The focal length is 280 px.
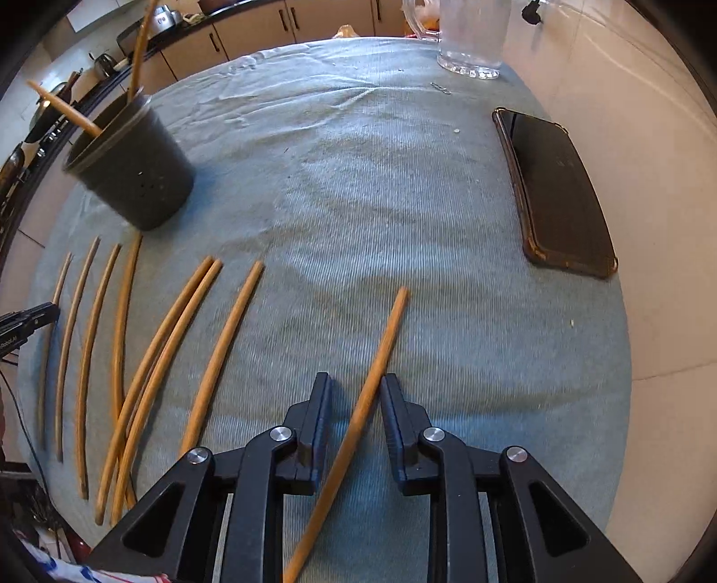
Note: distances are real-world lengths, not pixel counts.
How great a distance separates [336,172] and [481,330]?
135 mm

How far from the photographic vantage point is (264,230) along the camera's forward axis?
0.16 meters

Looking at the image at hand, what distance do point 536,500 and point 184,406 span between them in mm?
171

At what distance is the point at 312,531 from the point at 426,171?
222mm

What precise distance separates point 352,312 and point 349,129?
14.9cm

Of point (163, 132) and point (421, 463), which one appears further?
point (163, 132)

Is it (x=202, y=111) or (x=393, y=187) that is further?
(x=202, y=111)

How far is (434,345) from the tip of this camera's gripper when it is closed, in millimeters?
44

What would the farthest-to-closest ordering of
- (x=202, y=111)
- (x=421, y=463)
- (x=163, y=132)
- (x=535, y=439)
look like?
(x=202, y=111) > (x=163, y=132) > (x=535, y=439) > (x=421, y=463)

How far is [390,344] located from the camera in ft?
0.43

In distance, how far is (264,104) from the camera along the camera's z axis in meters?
0.21

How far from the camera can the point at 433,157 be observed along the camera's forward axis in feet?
0.55

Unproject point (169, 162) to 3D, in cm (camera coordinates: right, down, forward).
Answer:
(-13.7, -11.0, 14.8)

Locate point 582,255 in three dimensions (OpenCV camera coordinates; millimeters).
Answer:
(146, -35, 128)

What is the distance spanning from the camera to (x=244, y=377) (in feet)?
0.44

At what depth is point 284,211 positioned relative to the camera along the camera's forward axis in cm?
16.3

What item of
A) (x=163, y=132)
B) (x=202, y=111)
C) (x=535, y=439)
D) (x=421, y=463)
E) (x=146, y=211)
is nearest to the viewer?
(x=421, y=463)

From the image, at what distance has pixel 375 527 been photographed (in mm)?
104

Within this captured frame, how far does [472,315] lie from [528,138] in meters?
0.17

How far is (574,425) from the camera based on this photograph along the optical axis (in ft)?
0.35

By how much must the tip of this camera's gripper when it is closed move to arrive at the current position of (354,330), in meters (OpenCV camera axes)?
(-0.001, -0.026, 0.008)

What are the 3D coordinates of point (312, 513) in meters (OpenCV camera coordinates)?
(-0.020, 0.100, 0.107)

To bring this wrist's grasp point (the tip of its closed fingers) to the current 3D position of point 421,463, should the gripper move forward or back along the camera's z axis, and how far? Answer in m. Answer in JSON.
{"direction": "back", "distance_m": 0.056}

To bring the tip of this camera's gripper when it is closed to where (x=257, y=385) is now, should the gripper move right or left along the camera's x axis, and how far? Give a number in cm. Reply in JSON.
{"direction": "left", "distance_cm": 5.1}

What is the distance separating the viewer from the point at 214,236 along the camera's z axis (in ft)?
0.54

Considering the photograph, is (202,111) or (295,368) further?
(202,111)

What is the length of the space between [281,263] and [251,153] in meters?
0.11
